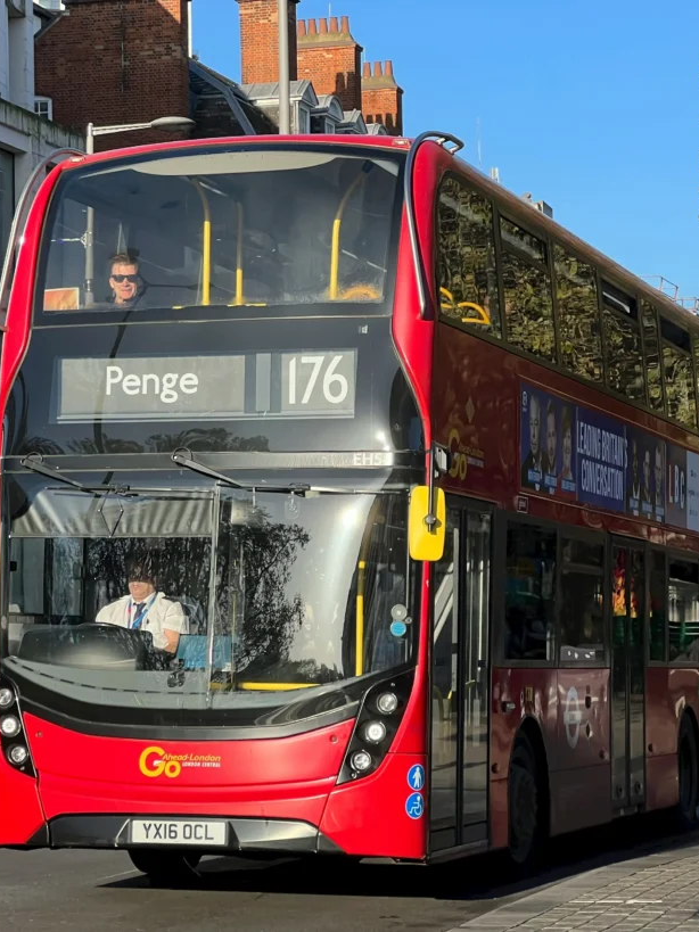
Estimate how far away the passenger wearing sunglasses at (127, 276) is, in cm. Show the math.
Endpoints: (119, 252), (130, 306)
Actual size ~ 31.1 cm
Apparent size = sqrt((130 - 119)**2 + (306 - 252)**2) = 55 px
Focal length ~ 2130 px
Depth = focal length * actual size / apparent size = 2130 * 31.1 / 55 = 1204.4 cm
